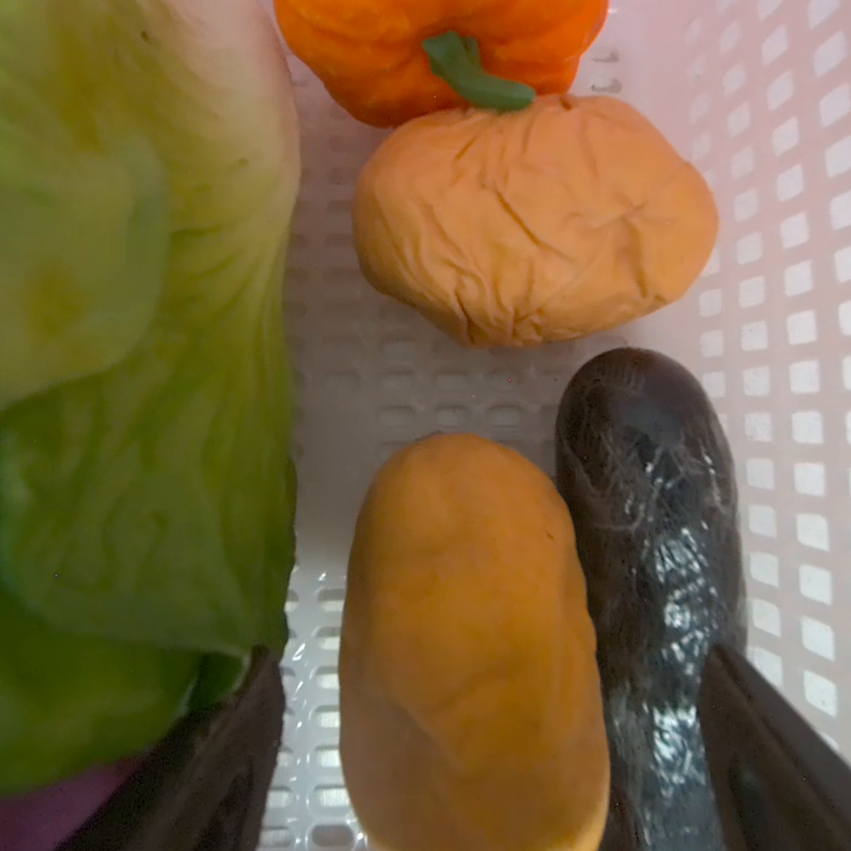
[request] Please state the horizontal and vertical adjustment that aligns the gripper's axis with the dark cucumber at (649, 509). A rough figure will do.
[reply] Approximately 4 centimeters right and 0 centimeters up.
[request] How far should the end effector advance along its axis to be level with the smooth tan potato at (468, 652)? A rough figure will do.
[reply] 1 centimeter along the approach axis.
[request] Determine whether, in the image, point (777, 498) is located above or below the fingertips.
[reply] Point (777, 498) appears above the fingertips in the image.
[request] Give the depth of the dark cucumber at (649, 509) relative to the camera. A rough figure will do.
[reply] Roughly 13 centimeters from the viewpoint.
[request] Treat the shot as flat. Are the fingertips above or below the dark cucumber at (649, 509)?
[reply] In the shot, the fingertips are below the dark cucumber at (649, 509).
